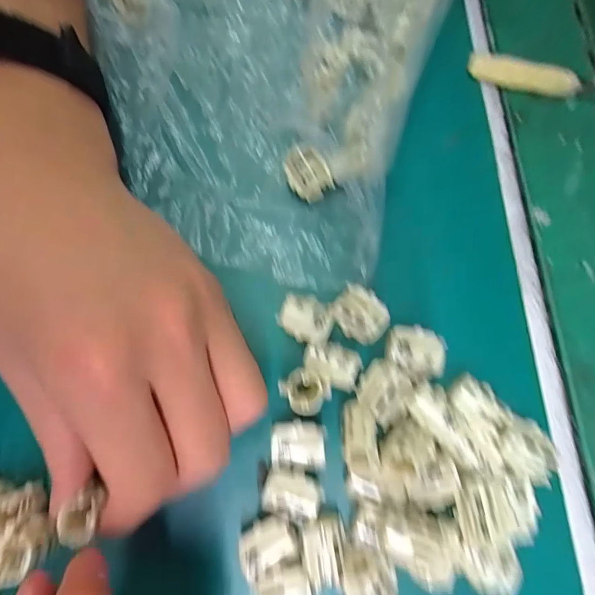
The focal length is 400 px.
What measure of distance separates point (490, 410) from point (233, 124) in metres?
0.18

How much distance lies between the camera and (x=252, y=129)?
0.649 ft

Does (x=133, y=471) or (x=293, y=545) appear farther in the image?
(x=293, y=545)

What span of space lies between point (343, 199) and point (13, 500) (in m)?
0.18

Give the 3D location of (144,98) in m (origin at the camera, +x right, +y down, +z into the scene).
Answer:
(-0.077, -0.100, 0.196)

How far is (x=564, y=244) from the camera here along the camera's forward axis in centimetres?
18.8

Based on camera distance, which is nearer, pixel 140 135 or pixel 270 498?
pixel 270 498

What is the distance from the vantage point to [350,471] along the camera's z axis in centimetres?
15.8

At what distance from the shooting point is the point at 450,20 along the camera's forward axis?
18.6 cm

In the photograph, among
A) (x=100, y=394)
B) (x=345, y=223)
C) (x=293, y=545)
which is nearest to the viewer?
(x=100, y=394)

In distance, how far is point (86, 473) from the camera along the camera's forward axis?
0.524ft

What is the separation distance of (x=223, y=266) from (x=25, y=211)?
0.262 ft

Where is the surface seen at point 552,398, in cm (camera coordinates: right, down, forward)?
(11.1, 4.4, 17.7)

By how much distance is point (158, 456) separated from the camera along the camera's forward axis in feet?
0.41

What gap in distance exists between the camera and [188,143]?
19.4 cm

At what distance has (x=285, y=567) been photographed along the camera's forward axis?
156 millimetres

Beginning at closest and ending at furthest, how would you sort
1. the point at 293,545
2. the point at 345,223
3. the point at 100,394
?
the point at 100,394 < the point at 293,545 < the point at 345,223

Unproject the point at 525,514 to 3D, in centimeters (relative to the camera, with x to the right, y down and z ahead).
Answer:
(8.7, 8.3, 15.7)

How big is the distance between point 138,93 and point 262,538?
21.0 centimetres

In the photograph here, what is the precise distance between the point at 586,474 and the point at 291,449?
124 mm

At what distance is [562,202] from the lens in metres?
0.19

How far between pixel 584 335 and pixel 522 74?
129mm
